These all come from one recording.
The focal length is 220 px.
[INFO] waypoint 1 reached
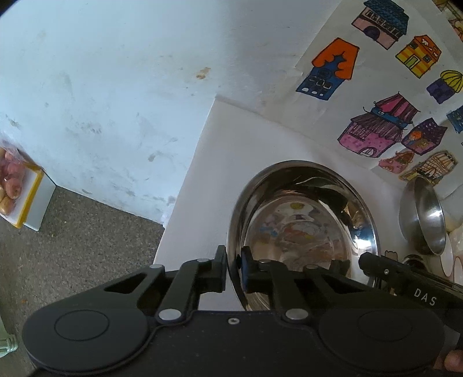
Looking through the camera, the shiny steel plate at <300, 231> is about 0.192 m away.
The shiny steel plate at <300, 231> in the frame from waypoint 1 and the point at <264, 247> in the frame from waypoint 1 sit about 0.040 m from each other.
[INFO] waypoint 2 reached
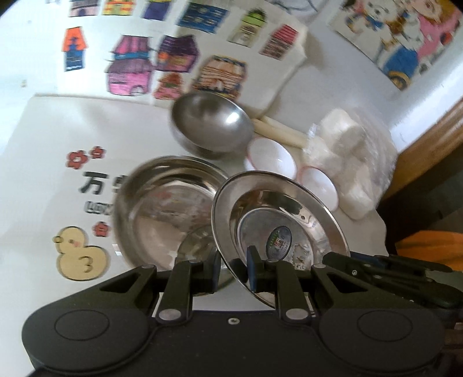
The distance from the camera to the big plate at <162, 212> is 0.245 m.
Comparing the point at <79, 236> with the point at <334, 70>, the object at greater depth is the point at <334, 70>.
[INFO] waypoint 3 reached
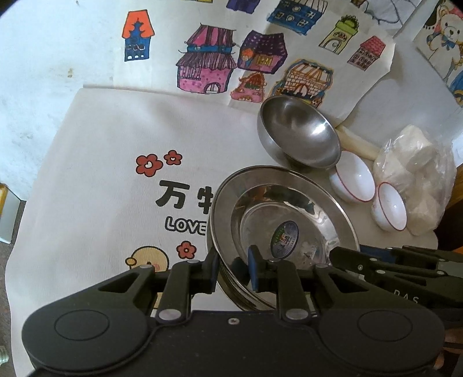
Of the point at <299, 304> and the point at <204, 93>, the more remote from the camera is the point at <204, 93>.
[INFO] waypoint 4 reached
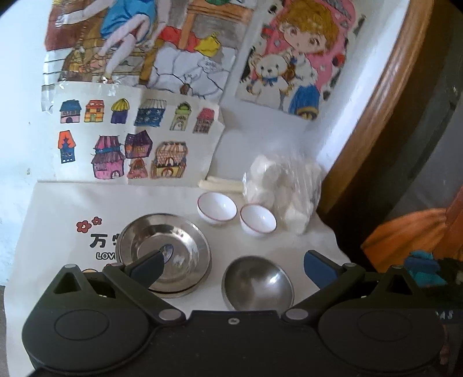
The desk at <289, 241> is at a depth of 0.507 m.
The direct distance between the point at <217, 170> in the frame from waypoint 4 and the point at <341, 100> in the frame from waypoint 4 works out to 0.402 m.
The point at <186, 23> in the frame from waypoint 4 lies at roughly 0.277 m from the camera.
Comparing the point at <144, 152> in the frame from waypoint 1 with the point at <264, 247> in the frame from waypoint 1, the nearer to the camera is the point at <264, 247> in the frame from waypoint 1.
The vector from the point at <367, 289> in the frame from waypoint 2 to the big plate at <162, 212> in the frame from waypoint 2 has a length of 0.225 m.
